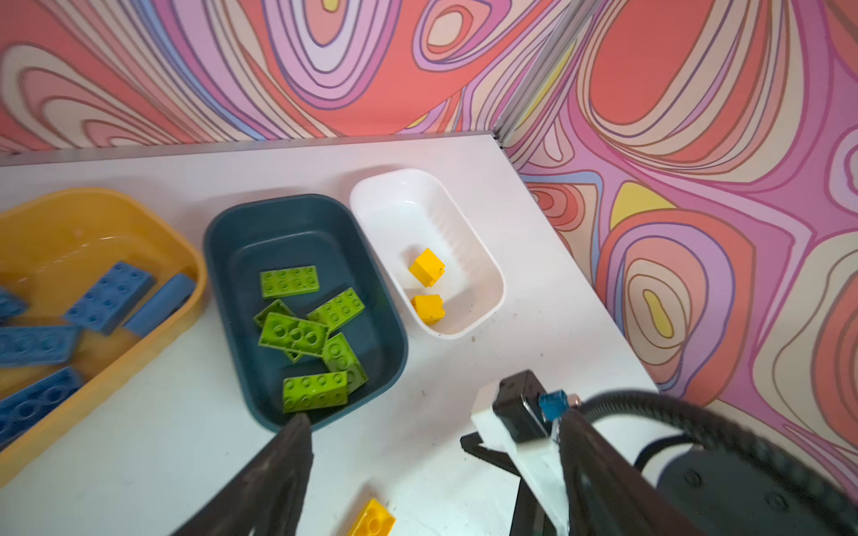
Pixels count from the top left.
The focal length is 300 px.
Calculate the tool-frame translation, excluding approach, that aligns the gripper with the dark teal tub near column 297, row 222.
17.6 centimeters left, 4.8 centimeters down
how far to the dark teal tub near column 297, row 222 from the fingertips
about 37.3 centimeters
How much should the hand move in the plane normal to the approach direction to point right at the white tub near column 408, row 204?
3.4 centimeters left, 6.0 centimeters down
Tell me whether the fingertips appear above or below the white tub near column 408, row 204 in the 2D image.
below
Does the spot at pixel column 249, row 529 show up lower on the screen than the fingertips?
yes
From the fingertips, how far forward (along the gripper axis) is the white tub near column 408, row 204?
about 44.4 centimeters
